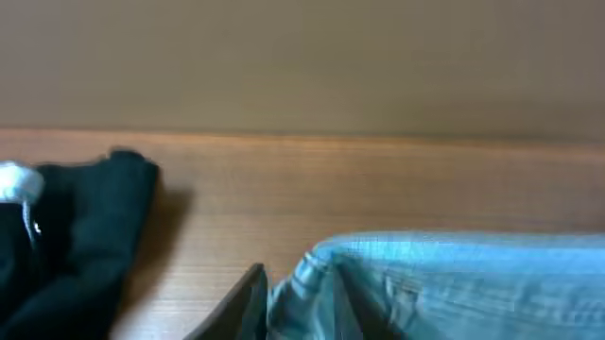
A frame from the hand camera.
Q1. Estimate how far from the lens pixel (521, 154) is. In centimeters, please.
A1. 31.8 centimeters

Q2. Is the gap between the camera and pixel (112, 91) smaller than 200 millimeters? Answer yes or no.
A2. no

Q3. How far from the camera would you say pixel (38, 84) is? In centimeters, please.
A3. 28.9 centimeters

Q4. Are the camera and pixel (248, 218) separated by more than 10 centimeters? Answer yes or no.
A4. yes

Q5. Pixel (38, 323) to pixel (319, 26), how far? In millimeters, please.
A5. 269 millimeters

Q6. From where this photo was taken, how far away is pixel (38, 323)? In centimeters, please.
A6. 18.4 centimeters

